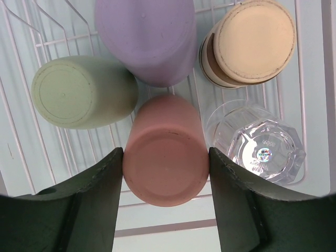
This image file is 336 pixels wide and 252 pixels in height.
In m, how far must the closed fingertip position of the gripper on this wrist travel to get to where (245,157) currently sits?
0.08

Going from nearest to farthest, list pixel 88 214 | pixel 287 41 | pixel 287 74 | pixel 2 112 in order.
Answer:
pixel 88 214
pixel 287 41
pixel 287 74
pixel 2 112

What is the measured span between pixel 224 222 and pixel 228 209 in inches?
0.54

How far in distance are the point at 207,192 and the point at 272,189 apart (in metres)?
0.24

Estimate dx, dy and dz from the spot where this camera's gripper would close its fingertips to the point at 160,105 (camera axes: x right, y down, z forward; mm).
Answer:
(-6, -37, 32)

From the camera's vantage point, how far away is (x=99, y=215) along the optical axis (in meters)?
0.09

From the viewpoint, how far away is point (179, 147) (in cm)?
13.5

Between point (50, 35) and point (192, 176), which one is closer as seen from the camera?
point (192, 176)

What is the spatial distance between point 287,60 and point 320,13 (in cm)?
14.7

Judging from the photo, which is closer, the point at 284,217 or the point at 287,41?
the point at 284,217

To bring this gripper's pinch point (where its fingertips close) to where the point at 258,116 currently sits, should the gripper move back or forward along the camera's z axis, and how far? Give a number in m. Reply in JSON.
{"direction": "forward", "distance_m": 0.031}

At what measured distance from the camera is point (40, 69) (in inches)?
5.99

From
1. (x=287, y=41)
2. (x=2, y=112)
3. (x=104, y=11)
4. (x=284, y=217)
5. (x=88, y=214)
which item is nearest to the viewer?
(x=284, y=217)

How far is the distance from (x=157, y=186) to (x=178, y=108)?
0.212 ft

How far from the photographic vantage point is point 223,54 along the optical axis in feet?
0.54

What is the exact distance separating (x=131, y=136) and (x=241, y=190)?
0.294ft

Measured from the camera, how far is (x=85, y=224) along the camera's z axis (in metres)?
0.08

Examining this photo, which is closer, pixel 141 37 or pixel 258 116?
pixel 141 37

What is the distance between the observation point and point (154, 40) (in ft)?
0.41

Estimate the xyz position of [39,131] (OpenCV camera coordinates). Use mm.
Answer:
(-193, 5, 301)

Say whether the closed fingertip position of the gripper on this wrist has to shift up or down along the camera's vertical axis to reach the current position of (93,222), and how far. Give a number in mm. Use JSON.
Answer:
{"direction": "down", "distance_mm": 22}

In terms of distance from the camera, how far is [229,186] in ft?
0.30

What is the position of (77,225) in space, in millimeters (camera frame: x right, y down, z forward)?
(-32, 34, 71)

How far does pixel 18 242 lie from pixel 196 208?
28.5 centimetres

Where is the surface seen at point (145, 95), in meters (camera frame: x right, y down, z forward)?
(-0.032, -0.043, 0.276)

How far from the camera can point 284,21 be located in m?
0.16

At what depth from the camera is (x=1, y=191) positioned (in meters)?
0.32
